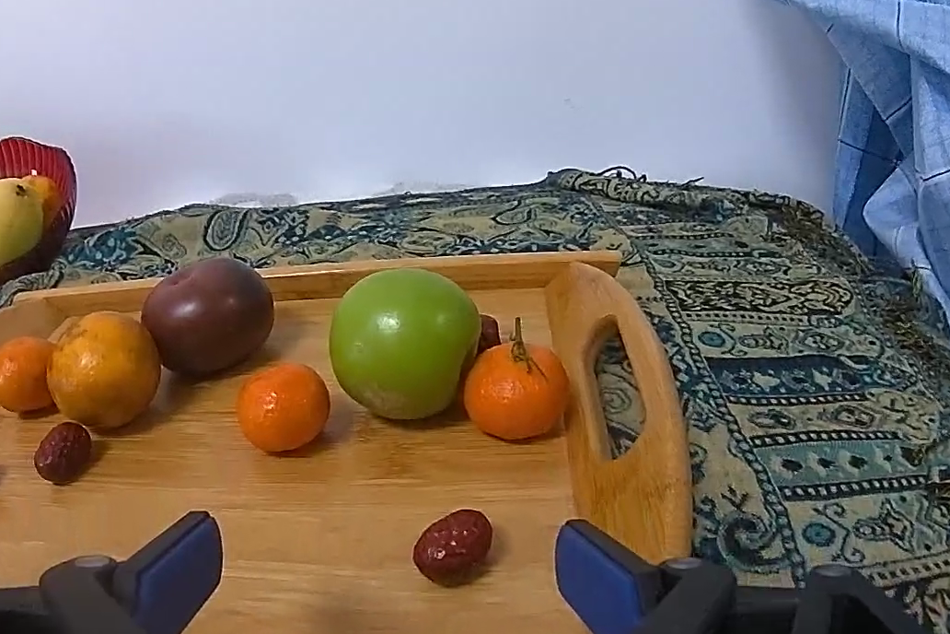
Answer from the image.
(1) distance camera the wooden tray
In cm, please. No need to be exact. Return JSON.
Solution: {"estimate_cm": 20}
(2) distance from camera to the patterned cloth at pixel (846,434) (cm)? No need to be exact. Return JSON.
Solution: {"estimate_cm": 24}
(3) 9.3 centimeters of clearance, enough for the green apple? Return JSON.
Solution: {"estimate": true}
